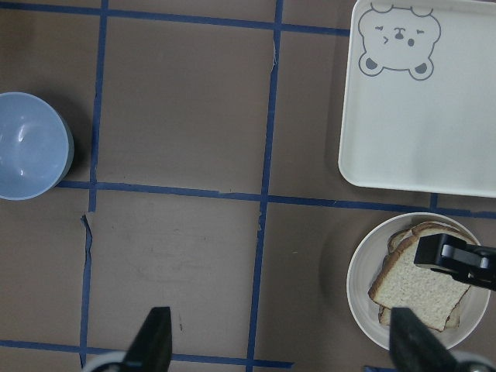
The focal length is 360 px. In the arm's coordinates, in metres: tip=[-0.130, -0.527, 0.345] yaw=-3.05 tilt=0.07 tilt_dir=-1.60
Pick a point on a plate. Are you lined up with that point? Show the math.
Plate: pixel (366, 263)
Going straight down, the gripper lands at: (257, 218)
Gap right in the picture ~ 0.152 m
Gap up in the picture ~ -0.064 m
Picture right, in the arm's axes = (cos(yaw), sin(yaw)) = (cos(-3.05), sin(-3.05)) = (-0.996, -0.091)
Picture up, in the arm's axes = (-sin(yaw), cos(yaw)) = (0.091, -0.996)
Move = gap right * picture right + gap up * picture up = 0.152 * (-0.996, -0.091) + (-0.064) * (0.091, -0.996) = (-0.157, 0.050) m
Target = tip + move = (-0.130, -0.527) + (-0.157, 0.050) = (-0.287, -0.477) m
Length of the move = sqrt((-0.157)**2 + 0.050**2) = 0.165 m
Lined up (within 0.02 m)? 0.165 >= 0.02, so no
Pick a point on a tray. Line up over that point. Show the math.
Tray: pixel (419, 127)
Going straight down, the gripper lands at: (257, 218)
Gap right in the picture ~ 0.228 m
Gap up in the picture ~ 0.127 m
Picture right, in the arm's axes = (cos(yaw), sin(yaw)) = (cos(-3.05), sin(-3.05)) = (-0.996, -0.091)
Picture up, in the arm's axes = (-sin(yaw), cos(yaw)) = (0.091, -0.996)
Move = gap right * picture right + gap up * picture up = 0.228 * (-0.996, -0.091) + 0.127 * (0.091, -0.996) = (-0.216, -0.147) m
Target = tip + move = (-0.130, -0.527) + (-0.216, -0.147) = (-0.346, -0.674) m
Length of the move = sqrt((-0.216)**2 + (-0.147)**2) = 0.261 m
Lined up already (within 0.02 m)? 0.261 >= 0.02, so no
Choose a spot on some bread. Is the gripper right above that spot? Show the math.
Bread: pixel (432, 294)
Going straight down, the gripper lands at: (257, 218)
Gap right in the picture ~ 0.231 m
Gap up in the picture ~ -0.099 m
Picture right, in the arm's axes = (cos(yaw), sin(yaw)) = (cos(-3.05), sin(-3.05)) = (-0.996, -0.091)
Picture up, in the arm's axes = (-sin(yaw), cos(yaw)) = (0.091, -0.996)
Move = gap right * picture right + gap up * picture up = 0.231 * (-0.996, -0.091) + (-0.099) * (0.091, -0.996) = (-0.239, 0.078) m
Target = tip + move = (-0.130, -0.527) + (-0.239, 0.078) = (-0.369, -0.449) m
Length of the move = sqrt((-0.239)**2 + 0.078**2) = 0.251 m
Lined up (within 0.02 m)? 0.251 >= 0.02, so no
